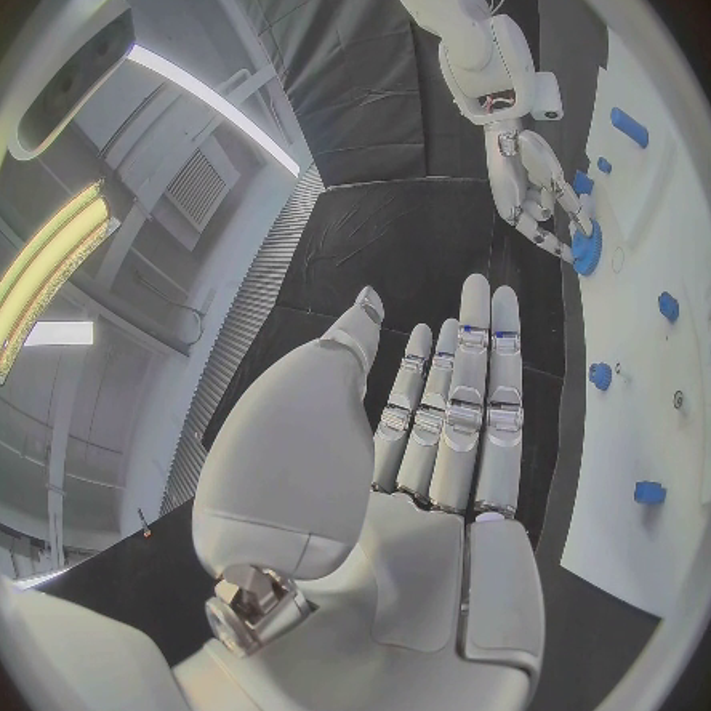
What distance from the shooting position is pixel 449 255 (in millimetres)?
856

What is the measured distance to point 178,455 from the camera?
1.184 m

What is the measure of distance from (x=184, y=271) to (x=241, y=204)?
78.4 cm

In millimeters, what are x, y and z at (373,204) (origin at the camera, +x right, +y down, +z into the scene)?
(109, -703, 1147)

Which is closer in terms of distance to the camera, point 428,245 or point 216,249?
point 428,245

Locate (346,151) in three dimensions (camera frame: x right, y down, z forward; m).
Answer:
(-0.048, -1.023, 1.138)

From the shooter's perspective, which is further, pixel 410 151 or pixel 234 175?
pixel 234 175

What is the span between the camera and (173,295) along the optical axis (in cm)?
152.5

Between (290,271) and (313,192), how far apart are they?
0.681 m

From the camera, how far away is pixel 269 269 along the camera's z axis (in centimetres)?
139.7

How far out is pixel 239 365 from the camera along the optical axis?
1149 mm

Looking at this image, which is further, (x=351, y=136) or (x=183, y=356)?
(x=183, y=356)

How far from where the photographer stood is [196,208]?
1538 mm

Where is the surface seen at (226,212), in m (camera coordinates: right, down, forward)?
(-1.288, -1.173, 1.788)

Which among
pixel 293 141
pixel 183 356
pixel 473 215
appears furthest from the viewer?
pixel 293 141

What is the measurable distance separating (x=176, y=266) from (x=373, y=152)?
5.982ft

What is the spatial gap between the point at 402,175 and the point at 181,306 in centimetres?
198.3

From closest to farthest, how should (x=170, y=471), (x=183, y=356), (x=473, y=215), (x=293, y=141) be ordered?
(x=473, y=215) < (x=170, y=471) < (x=183, y=356) < (x=293, y=141)

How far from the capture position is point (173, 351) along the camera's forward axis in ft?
4.825

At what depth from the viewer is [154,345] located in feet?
4.504

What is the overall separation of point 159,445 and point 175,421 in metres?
0.274

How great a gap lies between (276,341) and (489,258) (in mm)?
1057

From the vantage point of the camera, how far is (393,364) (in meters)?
0.800
